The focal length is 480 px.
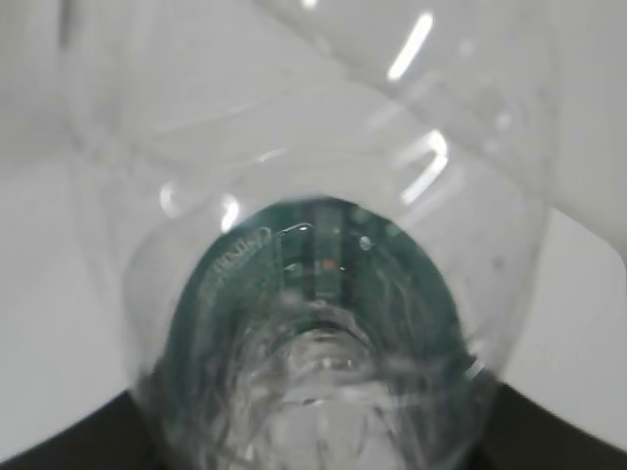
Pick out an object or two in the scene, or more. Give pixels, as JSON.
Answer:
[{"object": "clear bottle", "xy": [323, 245]}]

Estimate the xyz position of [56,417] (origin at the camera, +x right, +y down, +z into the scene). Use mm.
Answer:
(-142, 110, 265)

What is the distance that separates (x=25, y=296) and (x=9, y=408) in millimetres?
67

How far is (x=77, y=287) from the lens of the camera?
12.16 inches

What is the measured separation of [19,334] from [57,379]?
0.114 ft

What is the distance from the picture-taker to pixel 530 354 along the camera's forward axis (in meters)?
0.385

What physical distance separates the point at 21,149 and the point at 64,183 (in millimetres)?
40

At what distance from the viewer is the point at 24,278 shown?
0.982 feet

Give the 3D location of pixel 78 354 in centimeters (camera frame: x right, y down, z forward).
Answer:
(-14.0, 8.1, 28.7)

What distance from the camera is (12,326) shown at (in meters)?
0.281

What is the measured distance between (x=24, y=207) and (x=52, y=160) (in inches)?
1.74

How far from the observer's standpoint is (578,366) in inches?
15.71

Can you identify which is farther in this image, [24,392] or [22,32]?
[22,32]

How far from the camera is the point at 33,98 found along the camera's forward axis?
1.229ft

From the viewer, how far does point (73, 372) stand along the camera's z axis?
0.922 feet

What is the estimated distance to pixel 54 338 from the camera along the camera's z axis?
0.941ft
